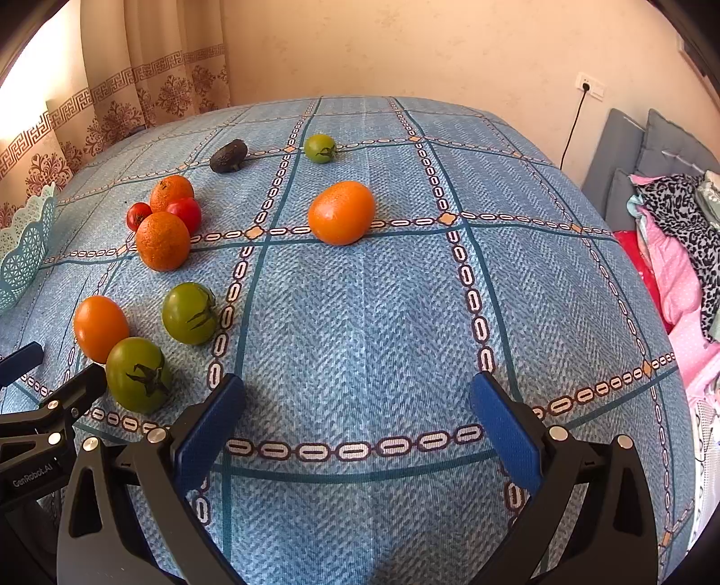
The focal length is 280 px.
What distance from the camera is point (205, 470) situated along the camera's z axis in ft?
0.214

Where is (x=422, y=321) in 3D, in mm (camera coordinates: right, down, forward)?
(30, 12, 126)

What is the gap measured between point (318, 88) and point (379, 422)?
1.126 m

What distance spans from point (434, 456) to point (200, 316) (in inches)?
4.45

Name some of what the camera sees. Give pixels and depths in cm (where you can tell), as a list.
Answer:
- green tomato [137,374]: 8.4 cm
- wall socket [594,84]
- orange [341,212]: 14.2 cm

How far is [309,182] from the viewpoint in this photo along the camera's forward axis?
20.3 cm

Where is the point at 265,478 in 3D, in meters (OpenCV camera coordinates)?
(-0.035, 0.070, 0.086)

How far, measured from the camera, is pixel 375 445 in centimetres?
9.5

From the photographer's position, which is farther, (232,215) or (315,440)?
(232,215)

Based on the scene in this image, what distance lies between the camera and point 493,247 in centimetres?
15.1

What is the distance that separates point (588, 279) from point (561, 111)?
48.74 inches

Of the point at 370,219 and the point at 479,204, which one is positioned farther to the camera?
the point at 479,204

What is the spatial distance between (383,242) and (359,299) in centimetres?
4.2

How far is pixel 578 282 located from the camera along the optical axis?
13.6cm

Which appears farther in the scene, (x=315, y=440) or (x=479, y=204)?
(x=479, y=204)

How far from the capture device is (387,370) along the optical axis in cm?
11.3

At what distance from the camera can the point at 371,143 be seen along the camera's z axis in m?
0.242

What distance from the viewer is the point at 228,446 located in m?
0.092
